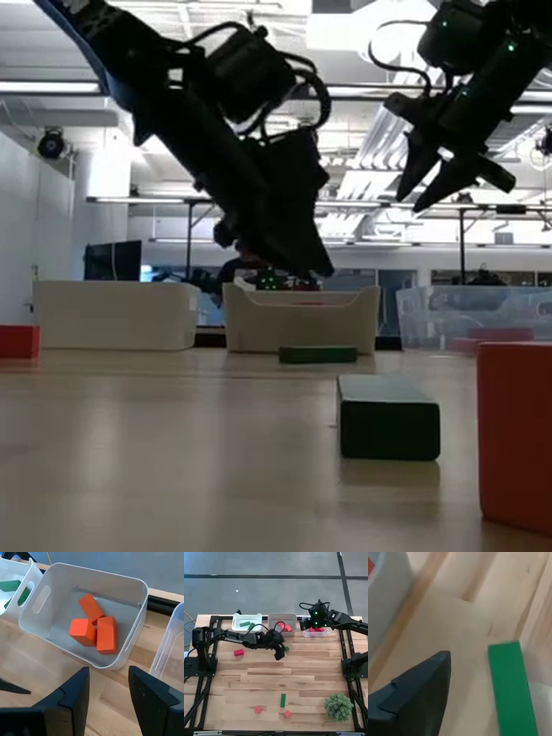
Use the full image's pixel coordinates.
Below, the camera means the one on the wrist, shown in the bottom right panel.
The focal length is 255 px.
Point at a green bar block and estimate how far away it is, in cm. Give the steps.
Pixel: (513, 698)
Edges: (495, 703), (532, 698)
Apparent size = √((532 − 495)² + (703 − 698)²) = 37 px
Real size ≈ 2.5 cm
Distance from the camera = focal length × real size / apparent size = 255 × 2.5 / 37 = 17.2 cm
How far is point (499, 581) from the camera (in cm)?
22.5
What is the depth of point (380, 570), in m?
0.17
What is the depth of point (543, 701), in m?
0.18
